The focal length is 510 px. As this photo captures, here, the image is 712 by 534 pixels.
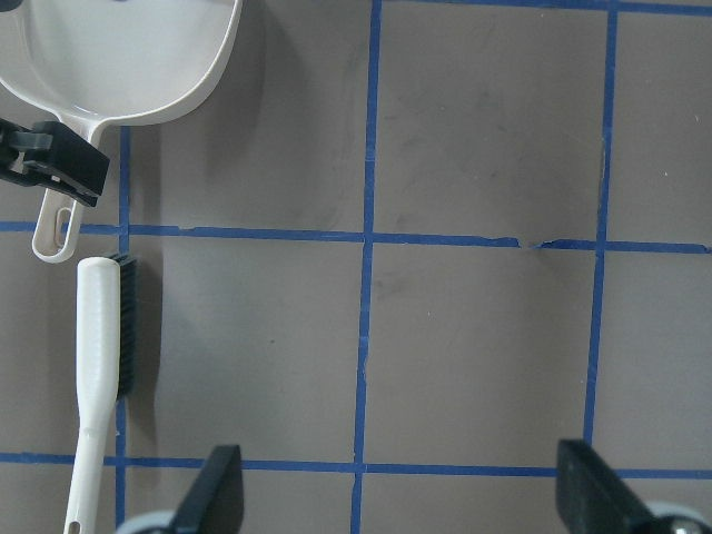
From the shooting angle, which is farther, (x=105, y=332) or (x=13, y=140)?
(x=105, y=332)

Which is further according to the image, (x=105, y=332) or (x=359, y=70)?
(x=359, y=70)

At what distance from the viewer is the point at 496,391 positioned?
52.7 cm

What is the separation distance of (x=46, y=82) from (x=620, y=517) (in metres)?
0.581

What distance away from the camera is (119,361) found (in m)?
0.496

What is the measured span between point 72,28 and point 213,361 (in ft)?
1.157

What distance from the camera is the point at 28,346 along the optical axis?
1.699 ft

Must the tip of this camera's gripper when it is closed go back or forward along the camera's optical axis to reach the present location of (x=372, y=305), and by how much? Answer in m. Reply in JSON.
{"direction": "forward", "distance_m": 0.360}

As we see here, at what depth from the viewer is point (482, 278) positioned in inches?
20.45

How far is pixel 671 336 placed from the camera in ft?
1.728

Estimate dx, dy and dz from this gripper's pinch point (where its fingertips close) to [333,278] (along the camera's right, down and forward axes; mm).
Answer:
(-40, -45, 358)

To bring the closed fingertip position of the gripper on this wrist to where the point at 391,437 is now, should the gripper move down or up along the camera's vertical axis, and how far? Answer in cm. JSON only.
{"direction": "down", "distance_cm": 11.9}

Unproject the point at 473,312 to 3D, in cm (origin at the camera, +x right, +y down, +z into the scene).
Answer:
(11.2, 4.9, 52.2)

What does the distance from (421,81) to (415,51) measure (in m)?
0.029

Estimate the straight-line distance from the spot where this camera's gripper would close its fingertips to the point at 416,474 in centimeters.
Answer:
40.7

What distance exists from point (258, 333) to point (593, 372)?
1.131 feet

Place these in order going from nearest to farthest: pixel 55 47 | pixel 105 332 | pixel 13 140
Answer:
pixel 13 140, pixel 105 332, pixel 55 47

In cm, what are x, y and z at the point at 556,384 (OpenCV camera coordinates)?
(19.9, 12.4, 52.8)

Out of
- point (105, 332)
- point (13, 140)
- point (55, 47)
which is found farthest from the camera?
point (55, 47)

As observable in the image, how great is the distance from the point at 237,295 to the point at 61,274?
0.177 meters

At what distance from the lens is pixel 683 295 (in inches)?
20.63

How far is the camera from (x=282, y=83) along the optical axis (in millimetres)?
504

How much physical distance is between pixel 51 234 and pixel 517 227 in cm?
43.2

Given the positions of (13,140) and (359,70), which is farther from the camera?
(359,70)

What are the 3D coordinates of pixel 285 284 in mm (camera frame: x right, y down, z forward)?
(-78, 21, 517)

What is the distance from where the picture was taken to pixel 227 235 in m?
0.513

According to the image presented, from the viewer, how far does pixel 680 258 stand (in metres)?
0.521
